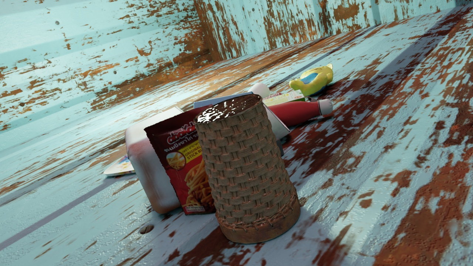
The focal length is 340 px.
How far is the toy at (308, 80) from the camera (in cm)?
130.8
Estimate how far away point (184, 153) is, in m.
0.637
